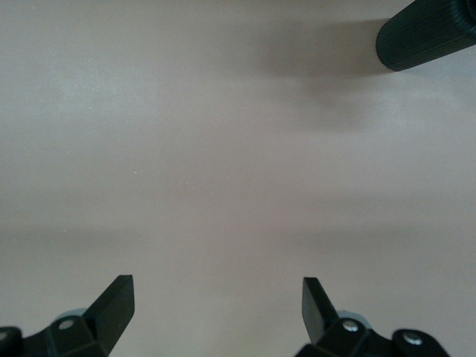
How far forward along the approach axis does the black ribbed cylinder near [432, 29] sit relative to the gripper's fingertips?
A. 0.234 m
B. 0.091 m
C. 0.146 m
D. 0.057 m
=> A. 0.234 m
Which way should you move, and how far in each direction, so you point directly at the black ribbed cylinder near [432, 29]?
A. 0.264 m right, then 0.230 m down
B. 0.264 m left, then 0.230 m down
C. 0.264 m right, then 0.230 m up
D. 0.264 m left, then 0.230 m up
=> C. 0.264 m right, then 0.230 m up
